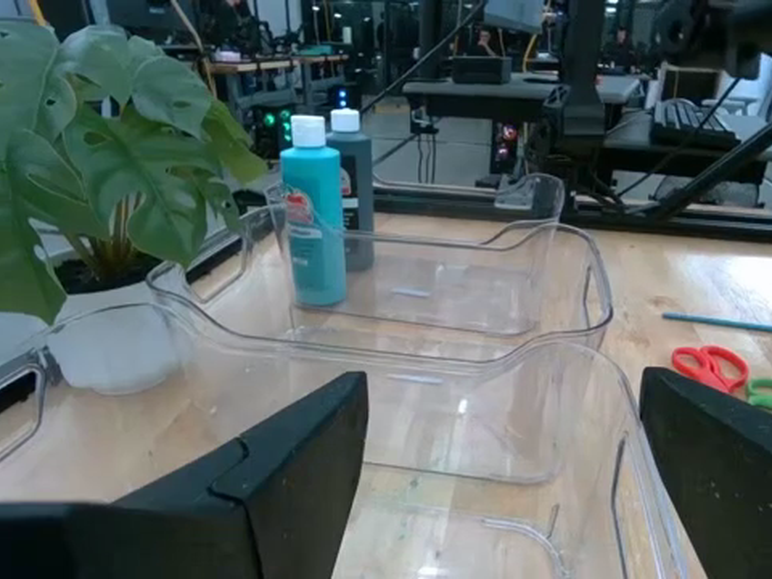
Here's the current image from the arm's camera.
**Question:** How far ahead of your fingertips is the plant at pixel 106,176, counting only the way the gripper faces?
**Answer:** Approximately 159 mm.

**Question:** Specify the displacement of the fingertips to the light blue bottle at pixel 311,161, resolved along the gripper's left-right, up-down and forward-back axes.
**Answer:** Go 126 mm to the left, 13 mm up and 336 mm forward.

**Question:** up or down in the picture so the gripper points at the plant at pixel 106,176
**Answer:** Move the hand up.

**Question:** The gripper needs to line up with the plant at pixel 106,176; what side-to-side move does that take?
**Answer:** I'd say 180 mm to the left.

